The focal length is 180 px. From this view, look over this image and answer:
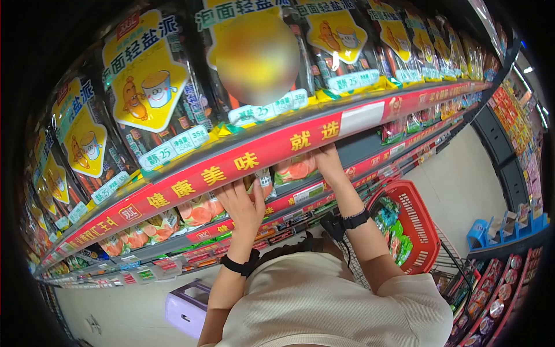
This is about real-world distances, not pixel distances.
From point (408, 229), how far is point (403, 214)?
9.7 cm

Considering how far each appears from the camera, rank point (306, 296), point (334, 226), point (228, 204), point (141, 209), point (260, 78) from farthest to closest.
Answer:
point (334, 226)
point (228, 204)
point (306, 296)
point (141, 209)
point (260, 78)

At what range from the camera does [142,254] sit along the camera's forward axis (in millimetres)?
358

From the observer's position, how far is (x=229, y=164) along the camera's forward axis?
0.614 ft

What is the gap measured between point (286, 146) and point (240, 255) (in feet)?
0.859

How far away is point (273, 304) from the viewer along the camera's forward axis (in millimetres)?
197

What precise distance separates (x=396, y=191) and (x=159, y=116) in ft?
2.889

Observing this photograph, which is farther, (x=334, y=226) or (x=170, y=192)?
(x=334, y=226)

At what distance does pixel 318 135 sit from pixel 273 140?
0.056 m

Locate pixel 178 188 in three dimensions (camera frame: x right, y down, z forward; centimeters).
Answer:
(-12.0, 1.7, 17.8)

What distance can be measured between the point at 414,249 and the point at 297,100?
0.950 m

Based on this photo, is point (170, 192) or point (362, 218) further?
point (362, 218)

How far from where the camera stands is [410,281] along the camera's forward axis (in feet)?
0.633

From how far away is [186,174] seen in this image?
17.2 centimetres

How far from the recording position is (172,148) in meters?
0.149

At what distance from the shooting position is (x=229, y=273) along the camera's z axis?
326 millimetres

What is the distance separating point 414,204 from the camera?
24.86 inches

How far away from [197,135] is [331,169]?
0.894ft

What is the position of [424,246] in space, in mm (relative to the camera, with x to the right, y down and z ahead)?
(702, 364, 627)

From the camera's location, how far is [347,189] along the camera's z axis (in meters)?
0.353

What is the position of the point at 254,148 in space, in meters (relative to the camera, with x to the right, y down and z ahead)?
(-0.031, -0.026, 0.187)

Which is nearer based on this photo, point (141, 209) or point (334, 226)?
point (141, 209)

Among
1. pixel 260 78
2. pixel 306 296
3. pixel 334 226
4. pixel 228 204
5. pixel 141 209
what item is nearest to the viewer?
pixel 260 78
